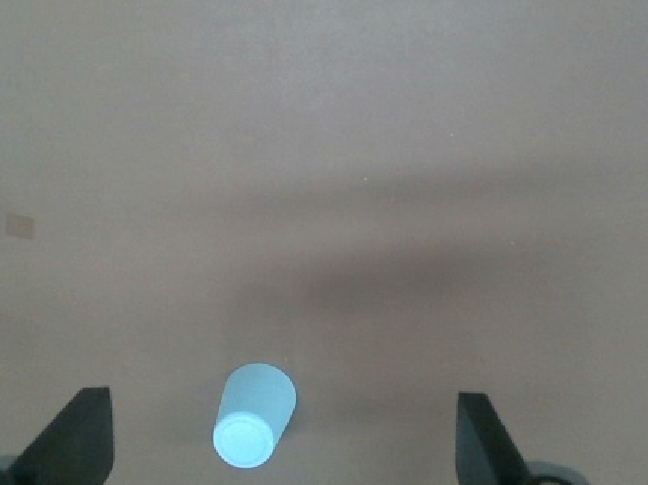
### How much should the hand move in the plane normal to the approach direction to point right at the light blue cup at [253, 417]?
It's 54mm to the left and 185mm down in the gripper's frame.

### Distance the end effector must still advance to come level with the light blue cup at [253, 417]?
343mm in the pointing direction.

